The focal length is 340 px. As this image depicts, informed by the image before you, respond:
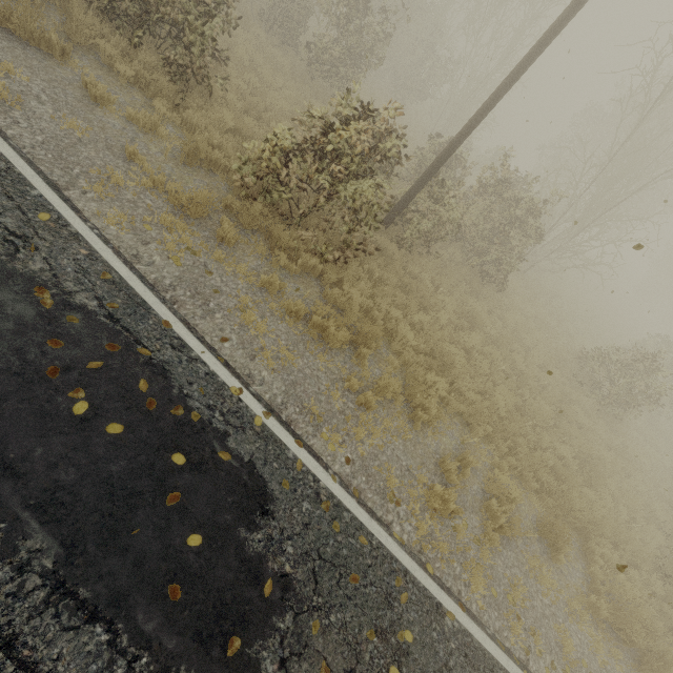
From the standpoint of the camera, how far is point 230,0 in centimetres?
795

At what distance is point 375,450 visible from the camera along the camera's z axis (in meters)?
5.72

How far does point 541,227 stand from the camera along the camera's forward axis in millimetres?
11977

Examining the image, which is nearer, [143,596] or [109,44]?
[143,596]

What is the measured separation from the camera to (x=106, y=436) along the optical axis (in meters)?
3.46

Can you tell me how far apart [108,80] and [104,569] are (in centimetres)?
893

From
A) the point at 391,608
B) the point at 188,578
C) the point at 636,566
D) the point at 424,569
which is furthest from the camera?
the point at 636,566

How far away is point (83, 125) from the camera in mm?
5961

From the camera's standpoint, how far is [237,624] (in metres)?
3.23

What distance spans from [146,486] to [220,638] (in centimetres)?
156

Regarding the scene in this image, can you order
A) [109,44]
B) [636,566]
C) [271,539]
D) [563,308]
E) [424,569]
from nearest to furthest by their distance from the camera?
[271,539]
[424,569]
[109,44]
[636,566]
[563,308]

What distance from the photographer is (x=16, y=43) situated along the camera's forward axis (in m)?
6.11

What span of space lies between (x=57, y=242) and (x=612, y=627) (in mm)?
11477

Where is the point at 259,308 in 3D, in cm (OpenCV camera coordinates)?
(-137, -49, 597)

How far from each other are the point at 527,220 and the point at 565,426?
7.00m

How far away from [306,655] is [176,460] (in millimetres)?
2398

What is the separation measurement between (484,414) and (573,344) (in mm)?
10875

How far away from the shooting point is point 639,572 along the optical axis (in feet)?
27.4

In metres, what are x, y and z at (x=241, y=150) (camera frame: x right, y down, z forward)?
(-2.38, -4.63, 8.40)

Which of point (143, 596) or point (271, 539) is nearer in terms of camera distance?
point (143, 596)

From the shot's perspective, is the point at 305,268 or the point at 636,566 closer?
the point at 305,268

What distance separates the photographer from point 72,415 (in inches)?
133

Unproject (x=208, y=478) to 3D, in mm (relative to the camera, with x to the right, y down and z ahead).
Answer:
(-1446, 1613, 3809)
